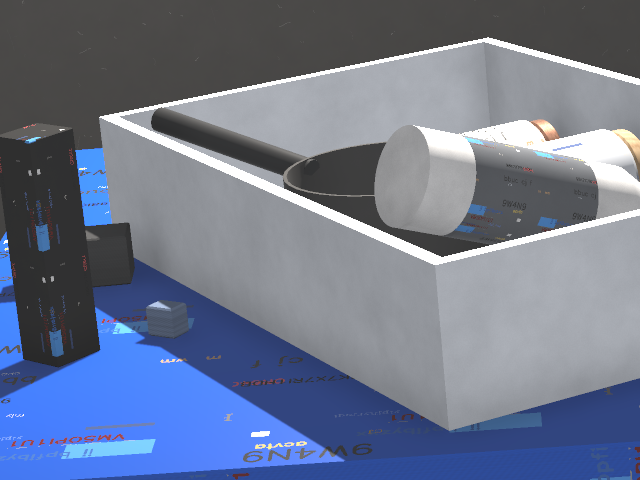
Along the viewing direction, how far away is the block @ column 167, row 319? A rough figure will do. -> About 2.0 metres.
how far away is the box @ column 47, row 244 from the camera in this shot
A rough figure will do. -> That's 1.9 metres.
Can you tell me which is farther away, the spot at pixel column 306, row 87 or the spot at pixel column 0, row 55? -> I think the spot at pixel column 0, row 55.
